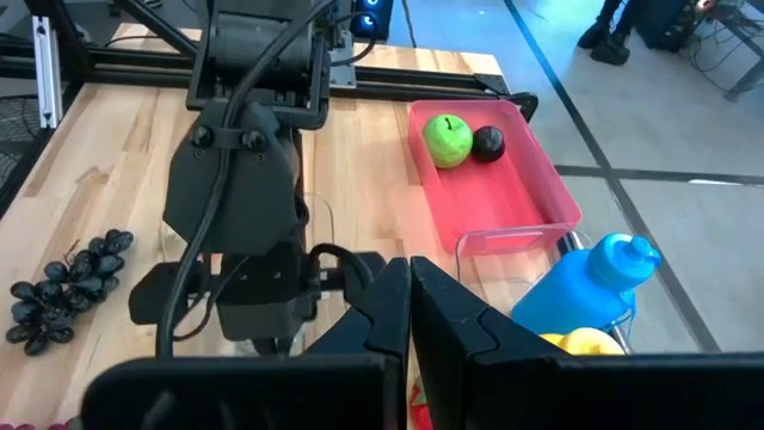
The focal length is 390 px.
- When pixel columns are numbered from the right, which object has the smaller column index, the green apple or the blue bottle located at [579, 298]? Return JSON.
- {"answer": "the blue bottle"}
- Suppose the yellow bottle located at [587, 341] is centered in the frame; which way should the camera turn to center the green apple instead, left or right? Return JSON.
- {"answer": "left"}
- Rejecting the object shown lower in the frame, which of the green apple or the yellow bottle located at [587, 341] would be chosen? Return JSON.
- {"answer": "the green apple"}
